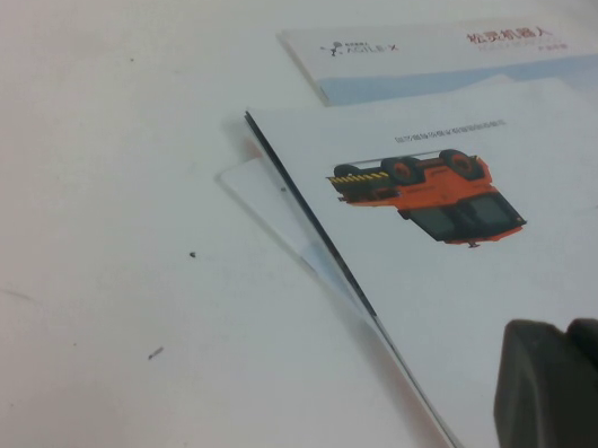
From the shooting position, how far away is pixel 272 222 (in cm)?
29.7

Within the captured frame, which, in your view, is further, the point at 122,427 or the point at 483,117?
the point at 483,117

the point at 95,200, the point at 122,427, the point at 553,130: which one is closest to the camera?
the point at 122,427

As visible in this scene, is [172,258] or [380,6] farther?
[380,6]

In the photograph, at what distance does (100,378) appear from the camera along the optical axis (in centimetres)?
24.2

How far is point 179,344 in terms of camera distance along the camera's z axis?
25.2 cm

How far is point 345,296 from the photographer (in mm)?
275

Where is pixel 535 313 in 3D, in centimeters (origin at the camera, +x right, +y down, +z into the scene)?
(9.6, 3.6, 28.0)

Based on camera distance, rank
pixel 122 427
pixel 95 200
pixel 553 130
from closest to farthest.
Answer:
pixel 122 427
pixel 95 200
pixel 553 130

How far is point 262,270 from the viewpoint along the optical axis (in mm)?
279

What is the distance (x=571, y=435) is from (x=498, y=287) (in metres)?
0.209

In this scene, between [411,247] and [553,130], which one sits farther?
[553,130]

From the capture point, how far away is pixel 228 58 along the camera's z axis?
1.254 feet

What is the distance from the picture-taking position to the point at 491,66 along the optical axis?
422 mm

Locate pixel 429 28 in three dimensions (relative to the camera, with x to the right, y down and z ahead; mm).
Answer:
(84, -126, 444)

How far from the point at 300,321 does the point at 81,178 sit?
0.117m

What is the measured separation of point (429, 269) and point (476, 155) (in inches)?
3.50

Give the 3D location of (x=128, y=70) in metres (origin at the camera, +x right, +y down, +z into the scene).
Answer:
(-0.088, -0.079, 0.357)

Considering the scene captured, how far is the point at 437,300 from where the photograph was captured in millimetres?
276

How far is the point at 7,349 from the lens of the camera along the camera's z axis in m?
0.246

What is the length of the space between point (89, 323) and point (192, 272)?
4.3cm

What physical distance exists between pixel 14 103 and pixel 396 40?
0.226 meters

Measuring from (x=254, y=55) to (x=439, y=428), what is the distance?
235 mm
